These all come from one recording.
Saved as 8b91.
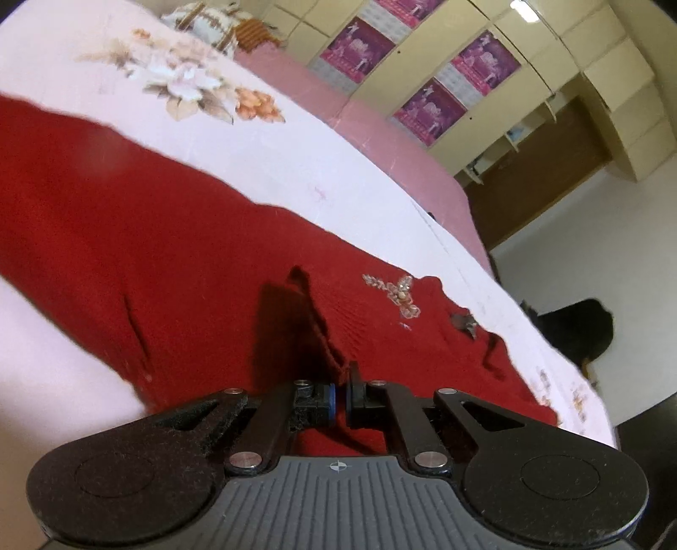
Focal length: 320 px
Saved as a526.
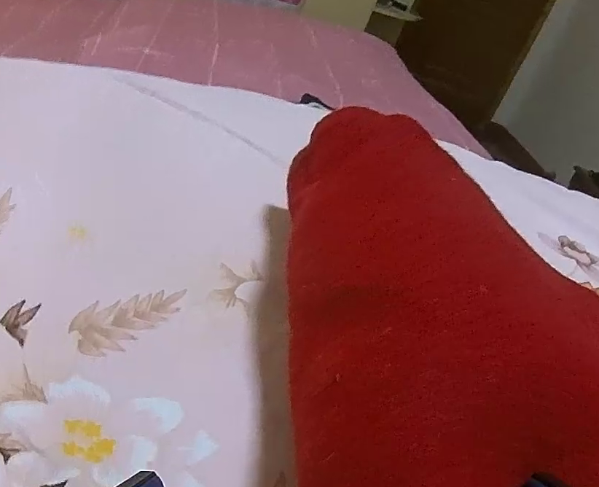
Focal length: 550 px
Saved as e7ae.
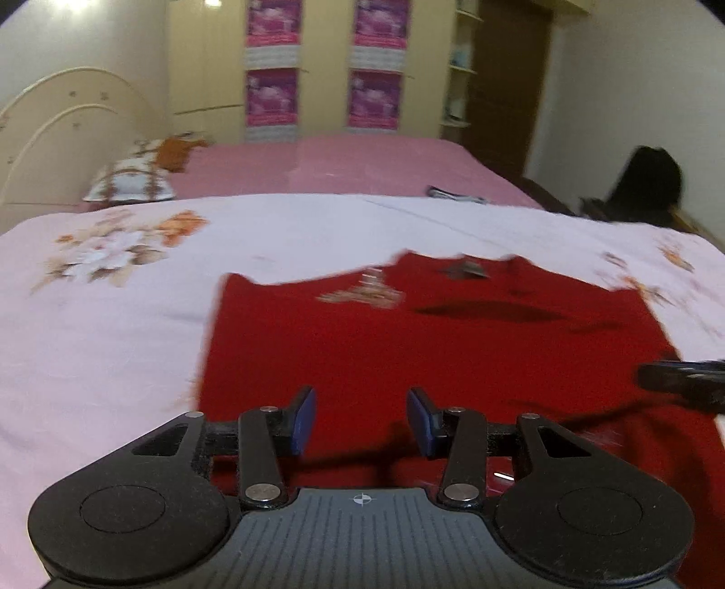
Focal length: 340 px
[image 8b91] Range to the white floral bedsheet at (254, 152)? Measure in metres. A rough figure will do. 0.2 meters
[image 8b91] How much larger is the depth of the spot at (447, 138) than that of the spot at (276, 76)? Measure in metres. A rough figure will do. 1.0 meters
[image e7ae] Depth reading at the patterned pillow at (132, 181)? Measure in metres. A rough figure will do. 1.0 meters
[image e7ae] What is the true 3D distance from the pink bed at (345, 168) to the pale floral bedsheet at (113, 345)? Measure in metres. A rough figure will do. 1.2 meters
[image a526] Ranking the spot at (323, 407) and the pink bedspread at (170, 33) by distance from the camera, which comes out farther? the pink bedspread at (170, 33)
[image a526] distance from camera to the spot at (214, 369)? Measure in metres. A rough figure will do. 0.2 meters
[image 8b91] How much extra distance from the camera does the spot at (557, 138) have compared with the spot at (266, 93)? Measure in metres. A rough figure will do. 2.0 meters
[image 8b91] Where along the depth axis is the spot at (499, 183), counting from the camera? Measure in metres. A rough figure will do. 2.8 meters
